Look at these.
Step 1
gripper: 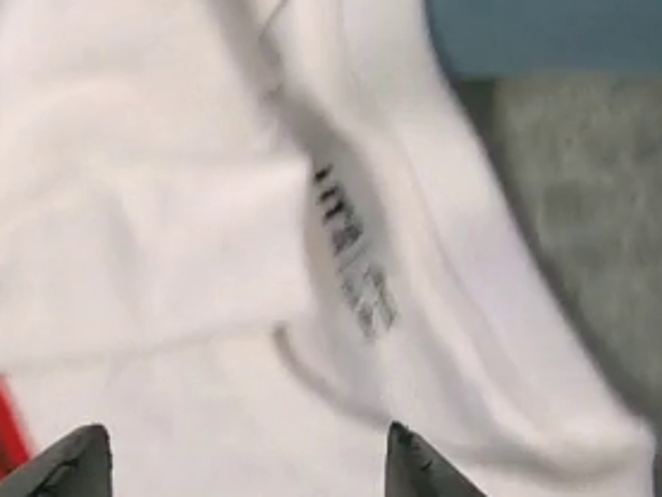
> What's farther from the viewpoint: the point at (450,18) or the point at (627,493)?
point at (627,493)
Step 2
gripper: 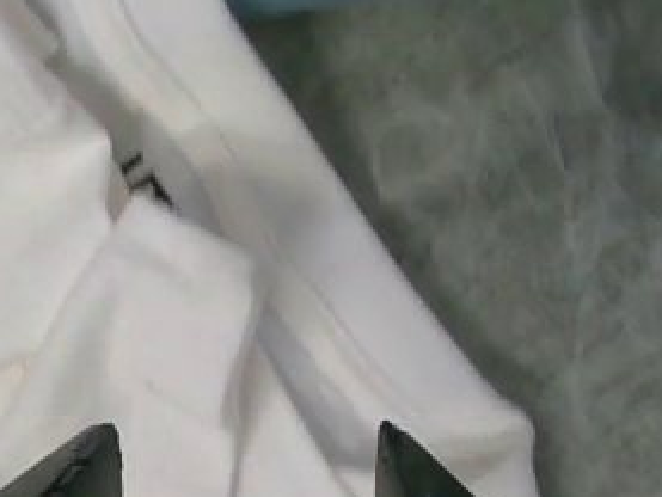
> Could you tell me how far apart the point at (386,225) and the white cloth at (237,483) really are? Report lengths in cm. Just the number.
7.5
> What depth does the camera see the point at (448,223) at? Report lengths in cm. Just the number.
21.1
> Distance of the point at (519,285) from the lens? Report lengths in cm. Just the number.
21.2
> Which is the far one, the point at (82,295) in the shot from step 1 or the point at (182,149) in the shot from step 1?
point at (82,295) in the shot from step 1
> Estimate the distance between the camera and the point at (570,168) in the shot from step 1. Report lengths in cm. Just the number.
23.2
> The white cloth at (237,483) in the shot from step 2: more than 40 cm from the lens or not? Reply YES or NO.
NO
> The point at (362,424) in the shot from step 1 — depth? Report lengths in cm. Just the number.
25.9
